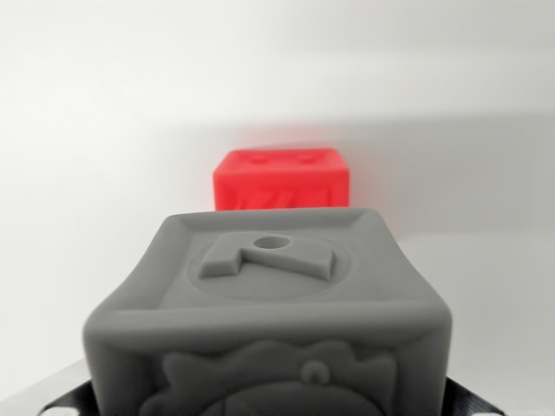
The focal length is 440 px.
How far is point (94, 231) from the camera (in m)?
0.231
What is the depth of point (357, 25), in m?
0.200
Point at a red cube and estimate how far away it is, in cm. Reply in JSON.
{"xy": [253, 179], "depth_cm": 17.0}
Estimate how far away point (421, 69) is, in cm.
20.5
